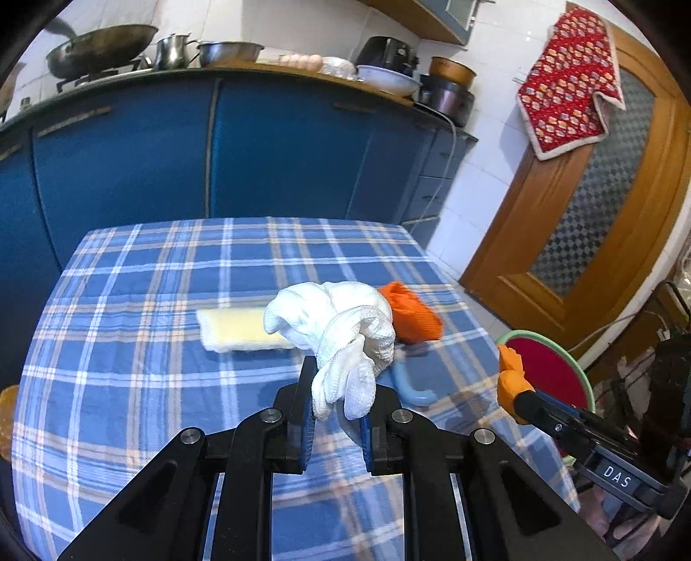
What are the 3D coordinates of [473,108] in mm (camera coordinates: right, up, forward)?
(689, 957, 992)

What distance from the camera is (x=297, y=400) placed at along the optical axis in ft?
0.276

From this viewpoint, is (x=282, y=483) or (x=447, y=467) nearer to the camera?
(x=447, y=467)

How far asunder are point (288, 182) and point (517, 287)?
46.86 inches

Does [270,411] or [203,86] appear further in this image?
[203,86]

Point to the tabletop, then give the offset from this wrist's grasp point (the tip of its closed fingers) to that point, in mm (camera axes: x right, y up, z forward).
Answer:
(130, 302), offset (-223, 27, 90)

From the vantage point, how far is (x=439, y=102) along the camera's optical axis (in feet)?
2.881

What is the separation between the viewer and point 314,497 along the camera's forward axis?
146mm

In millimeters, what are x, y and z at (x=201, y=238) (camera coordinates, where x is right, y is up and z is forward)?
(-188, 78, 325)

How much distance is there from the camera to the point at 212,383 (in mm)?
192

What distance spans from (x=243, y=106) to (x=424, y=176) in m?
0.846

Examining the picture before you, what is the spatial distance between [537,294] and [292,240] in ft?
4.212

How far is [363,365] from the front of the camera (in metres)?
0.089

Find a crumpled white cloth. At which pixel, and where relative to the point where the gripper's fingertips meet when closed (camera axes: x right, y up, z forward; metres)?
(341,332), offset (0.001, 0.020, -0.028)

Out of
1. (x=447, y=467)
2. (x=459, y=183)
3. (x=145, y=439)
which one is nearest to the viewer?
(x=447, y=467)

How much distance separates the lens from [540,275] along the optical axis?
3.429 feet

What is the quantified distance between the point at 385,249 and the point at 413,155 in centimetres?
69.1

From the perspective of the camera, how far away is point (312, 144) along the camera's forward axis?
1.939 feet

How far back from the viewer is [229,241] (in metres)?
0.333
